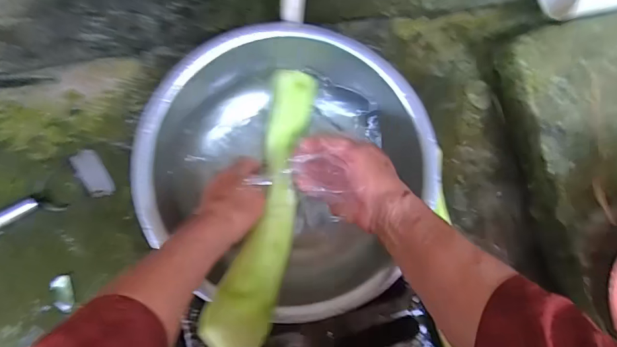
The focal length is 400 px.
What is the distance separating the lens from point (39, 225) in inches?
18.97

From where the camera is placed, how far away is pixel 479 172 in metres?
0.554

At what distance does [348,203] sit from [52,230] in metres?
0.358

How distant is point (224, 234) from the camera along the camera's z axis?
1.191 feet

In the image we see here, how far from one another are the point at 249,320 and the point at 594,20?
56.6cm

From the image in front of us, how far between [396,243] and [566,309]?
0.138 meters

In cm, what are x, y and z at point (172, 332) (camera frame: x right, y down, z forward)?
(-9.8, 11.6, 29.2)

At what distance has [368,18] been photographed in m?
0.545

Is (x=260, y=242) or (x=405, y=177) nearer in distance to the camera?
(x=260, y=242)

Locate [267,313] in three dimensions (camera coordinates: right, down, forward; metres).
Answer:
(-0.037, 0.127, 0.364)

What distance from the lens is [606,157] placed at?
0.495m

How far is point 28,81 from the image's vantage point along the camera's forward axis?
1.663ft

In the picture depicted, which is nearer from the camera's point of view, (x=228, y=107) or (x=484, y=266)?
(x=484, y=266)

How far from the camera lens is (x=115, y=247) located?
1.608ft

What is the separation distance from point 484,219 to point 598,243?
0.415ft

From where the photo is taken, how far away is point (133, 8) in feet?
1.424

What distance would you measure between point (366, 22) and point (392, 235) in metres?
0.316

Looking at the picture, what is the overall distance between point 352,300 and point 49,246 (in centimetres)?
36.6

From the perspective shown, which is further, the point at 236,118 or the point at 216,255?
the point at 236,118

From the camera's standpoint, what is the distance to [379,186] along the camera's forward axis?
0.381 m

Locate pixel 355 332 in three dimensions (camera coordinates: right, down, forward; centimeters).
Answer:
(5.7, 19.5, 49.5)

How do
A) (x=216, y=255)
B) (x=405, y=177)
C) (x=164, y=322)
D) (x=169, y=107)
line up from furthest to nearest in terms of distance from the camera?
1. (x=405, y=177)
2. (x=169, y=107)
3. (x=216, y=255)
4. (x=164, y=322)

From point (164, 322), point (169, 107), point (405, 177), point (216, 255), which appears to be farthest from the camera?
point (405, 177)
